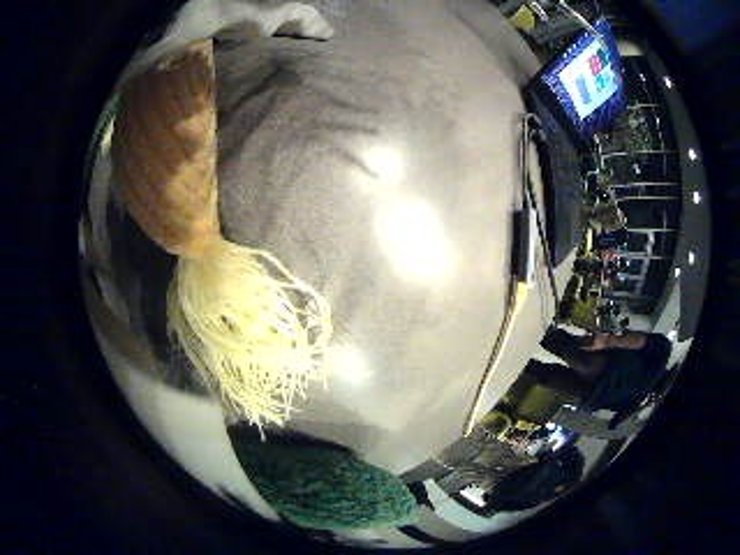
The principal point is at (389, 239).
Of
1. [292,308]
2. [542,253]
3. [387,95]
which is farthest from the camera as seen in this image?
[542,253]

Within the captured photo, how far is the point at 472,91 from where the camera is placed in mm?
116

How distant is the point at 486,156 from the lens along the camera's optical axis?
0.390 feet

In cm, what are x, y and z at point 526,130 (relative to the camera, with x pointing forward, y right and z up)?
(13.8, 14.1, 10.7)

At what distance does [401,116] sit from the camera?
0.284 ft

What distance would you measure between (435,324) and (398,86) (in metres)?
0.148

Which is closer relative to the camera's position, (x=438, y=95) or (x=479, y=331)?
(x=438, y=95)

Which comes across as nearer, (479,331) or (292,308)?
(292,308)

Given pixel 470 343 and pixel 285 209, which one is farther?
pixel 470 343

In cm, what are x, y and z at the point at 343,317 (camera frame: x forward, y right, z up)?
(7.5, -2.4, -4.1)

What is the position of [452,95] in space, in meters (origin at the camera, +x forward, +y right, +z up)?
(0.104, 0.044, 0.101)

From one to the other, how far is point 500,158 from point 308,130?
0.145 m

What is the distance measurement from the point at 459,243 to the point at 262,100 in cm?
13.4

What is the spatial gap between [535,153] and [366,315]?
0.251 metres

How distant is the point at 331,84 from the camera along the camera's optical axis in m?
0.069

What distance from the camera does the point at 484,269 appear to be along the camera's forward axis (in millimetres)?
118

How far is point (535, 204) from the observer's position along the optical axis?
138 mm

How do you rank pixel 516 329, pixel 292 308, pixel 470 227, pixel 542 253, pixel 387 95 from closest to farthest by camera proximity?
1. pixel 292 308
2. pixel 387 95
3. pixel 470 227
4. pixel 516 329
5. pixel 542 253

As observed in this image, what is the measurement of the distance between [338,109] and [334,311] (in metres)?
0.096

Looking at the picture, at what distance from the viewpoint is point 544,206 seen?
0.564 feet

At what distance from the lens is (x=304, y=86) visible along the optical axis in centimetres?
6.4

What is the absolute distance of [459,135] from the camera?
4.16 inches

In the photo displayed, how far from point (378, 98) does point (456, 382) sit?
0.705ft
